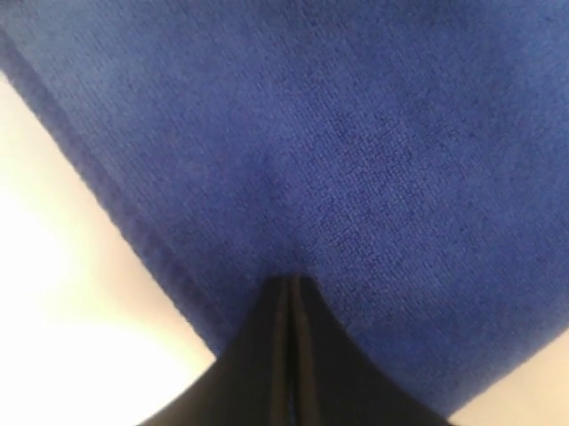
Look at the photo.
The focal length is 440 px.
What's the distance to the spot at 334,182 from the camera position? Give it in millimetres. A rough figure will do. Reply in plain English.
125 millimeters or so.
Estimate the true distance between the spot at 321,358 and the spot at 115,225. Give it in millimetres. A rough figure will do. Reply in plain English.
About 78 millimeters apart.
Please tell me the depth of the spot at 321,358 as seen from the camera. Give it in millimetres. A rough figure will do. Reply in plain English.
77 millimeters or so.
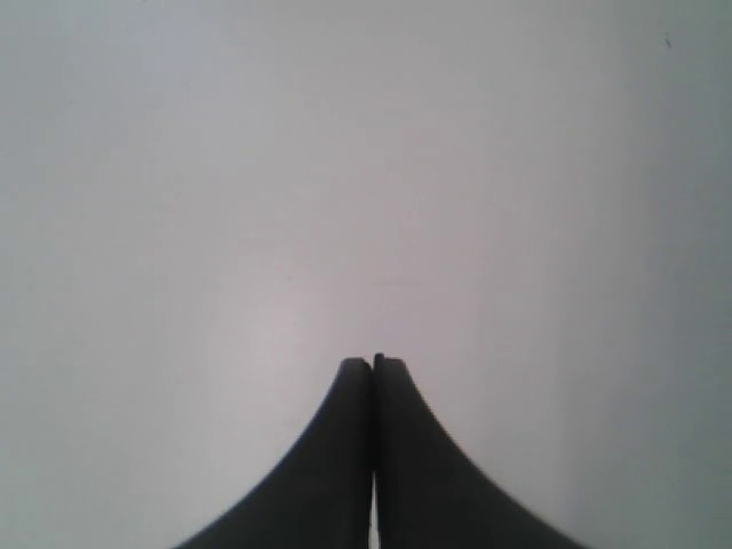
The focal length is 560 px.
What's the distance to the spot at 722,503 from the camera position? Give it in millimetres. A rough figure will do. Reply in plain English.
278 millimeters or so.
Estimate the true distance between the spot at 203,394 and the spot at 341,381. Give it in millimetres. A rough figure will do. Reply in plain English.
About 253 millimeters apart.
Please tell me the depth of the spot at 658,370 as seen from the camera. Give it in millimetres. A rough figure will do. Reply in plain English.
302 millimeters or so.
